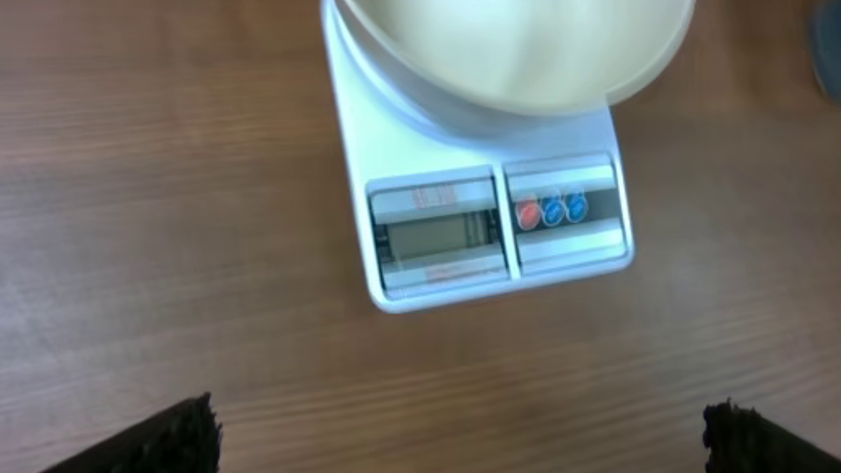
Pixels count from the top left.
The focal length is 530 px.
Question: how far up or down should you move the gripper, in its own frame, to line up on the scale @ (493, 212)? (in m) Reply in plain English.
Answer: Shift 0.035 m down.

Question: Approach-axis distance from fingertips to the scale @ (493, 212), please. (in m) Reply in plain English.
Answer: 0.186 m or so.

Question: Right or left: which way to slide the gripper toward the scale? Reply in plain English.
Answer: Right, no doubt.

